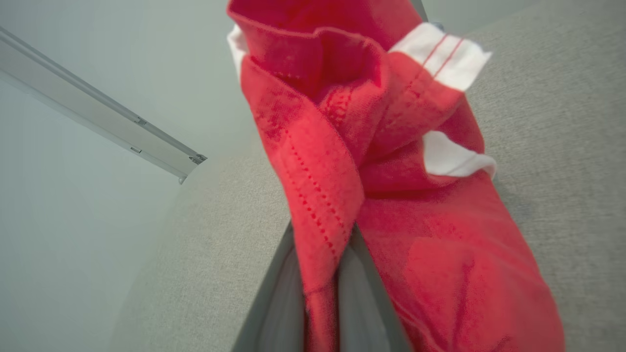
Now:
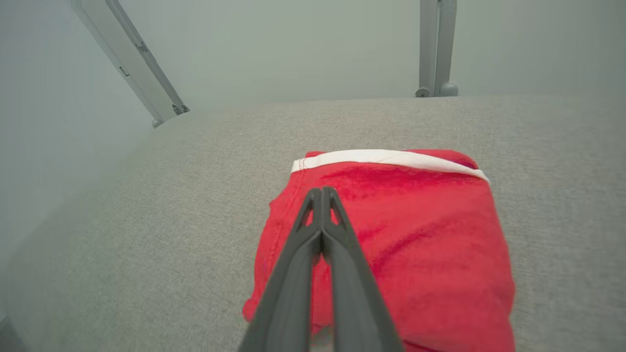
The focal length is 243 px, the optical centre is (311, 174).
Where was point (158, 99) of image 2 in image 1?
[174, 158]
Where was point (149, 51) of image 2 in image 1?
[148, 121]
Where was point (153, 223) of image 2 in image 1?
[189, 301]
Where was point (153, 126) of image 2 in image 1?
[179, 183]
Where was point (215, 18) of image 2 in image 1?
[183, 69]
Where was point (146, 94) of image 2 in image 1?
[162, 159]
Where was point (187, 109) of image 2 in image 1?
[203, 157]
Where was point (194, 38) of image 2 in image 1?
[175, 94]
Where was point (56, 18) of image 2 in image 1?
[61, 133]
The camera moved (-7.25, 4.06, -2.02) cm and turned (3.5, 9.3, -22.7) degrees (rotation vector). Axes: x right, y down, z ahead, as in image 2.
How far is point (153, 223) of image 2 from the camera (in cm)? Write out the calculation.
Same point in image 1: (189, 301)
Lens distortion: small
Corrected for the turn = (189, 301) rotated by (-3.5, -9.3, 22.7) degrees = (79, 262)
Shift in x = 79 − 153 = -74 px
Pixels from centre = 79 − 311 = -232 px
Depth = (focal length × move right − pixels from centre × move ahead) ÷ shift = (243 × (-7.25) − (-232) × (-2.02)) ÷ (-74) = (-1761.75 − 468.64) ÷ (-74) = -2230.39 ÷ (-74) = 30.1 cm
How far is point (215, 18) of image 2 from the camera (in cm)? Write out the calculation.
Same point in image 1: (183, 69)
Lens distortion: small
Corrected for the turn = (183, 69) rotated by (-3.5, -9.3, 22.7) degrees = (187, 27)
Shift in x = 187 − 215 = -28 px
Pixels from centre = 187 − 311 = -124 px
Depth = (focal length × move right − pixels from centre × move ahead) ÷ shift = (243 × (-7.25) − (-124) × (-2.02)) ÷ (-28) = (-1761.75 − 250.48) ÷ (-28) = -2012.23 ÷ (-28) = 71.9 cm
